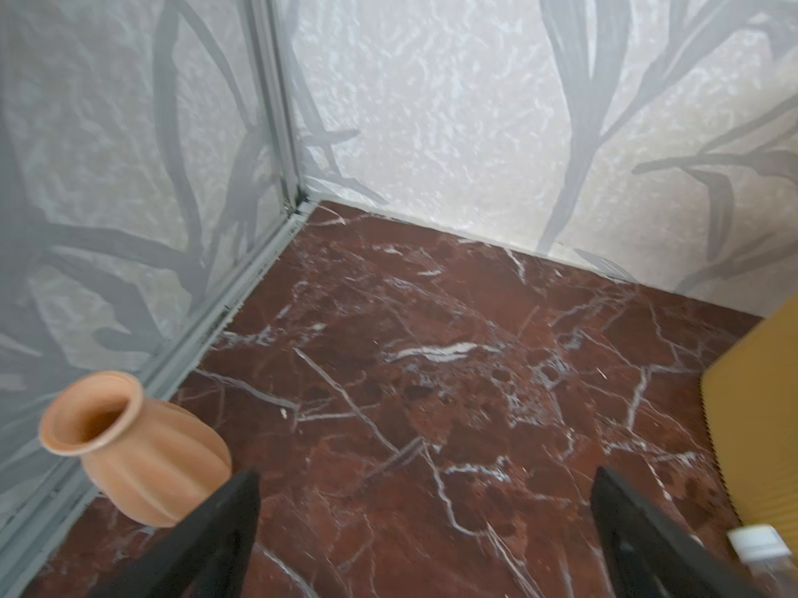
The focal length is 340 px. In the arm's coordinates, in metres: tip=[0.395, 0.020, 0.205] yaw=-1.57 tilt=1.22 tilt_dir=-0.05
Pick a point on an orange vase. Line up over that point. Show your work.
Orange vase: at (154, 457)
Where the gripper would land: (384, 578)
Offset right in the image: about -0.130 m
Offset up in the image: about 0.039 m
Image right, in the arm's axes = (cos(yaw), sin(yaw)) = (cos(-1.57), sin(-1.57)) = (0.001, -1.000)
Image up, in the arm's axes = (-sin(yaw), cos(yaw)) = (1.000, 0.001)
Move = offset right * image right + offset up * image up = -0.130 * (0.001, -1.000) + 0.039 * (1.000, 0.001) = (0.039, 0.130) m
Target = tip + move = (0.395, 0.020) + (0.039, 0.130) = (0.434, 0.150) m
Distance to move = sqrt(0.039^2 + 0.130^2) = 0.136 m
Lined up before moving (within 0.02 m)? 0.136 >= 0.02, so no
